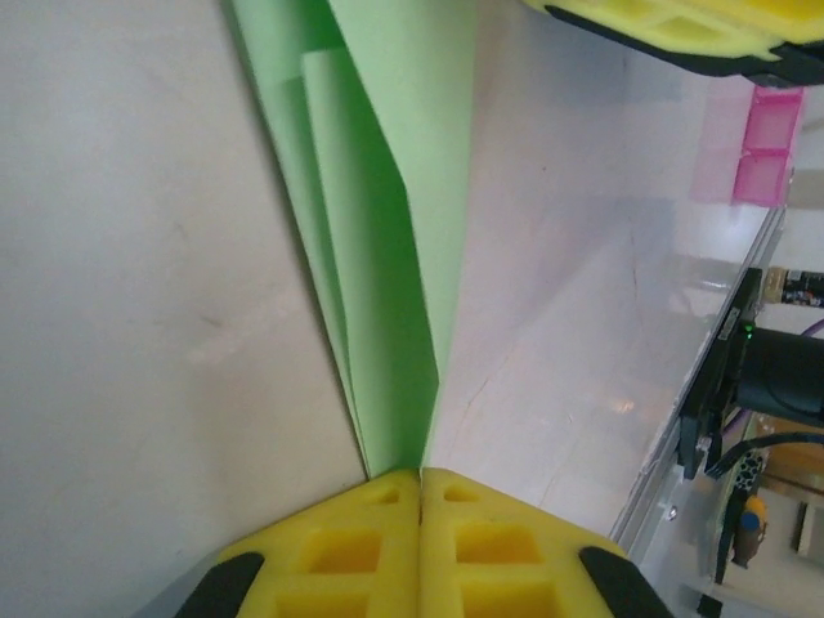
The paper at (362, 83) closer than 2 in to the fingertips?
No

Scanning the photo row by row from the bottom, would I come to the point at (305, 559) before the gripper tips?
Yes

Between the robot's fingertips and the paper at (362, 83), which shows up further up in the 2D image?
The paper at (362, 83)

